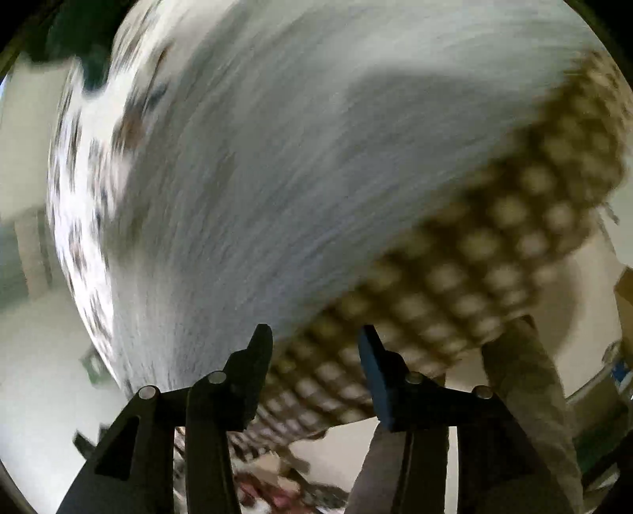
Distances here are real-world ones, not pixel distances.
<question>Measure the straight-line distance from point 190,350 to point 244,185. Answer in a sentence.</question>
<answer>Measured point to point, point 190,350 and point 244,185 are 7.4 in apart.</answer>
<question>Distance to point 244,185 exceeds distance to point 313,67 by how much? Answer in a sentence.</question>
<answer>Point 244,185 sits deeper in the scene than point 313,67, by 1.5 in.</answer>
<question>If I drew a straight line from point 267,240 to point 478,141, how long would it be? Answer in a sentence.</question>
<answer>The Euclidean distance from point 267,240 to point 478,141 measures 5.5 in.</answer>
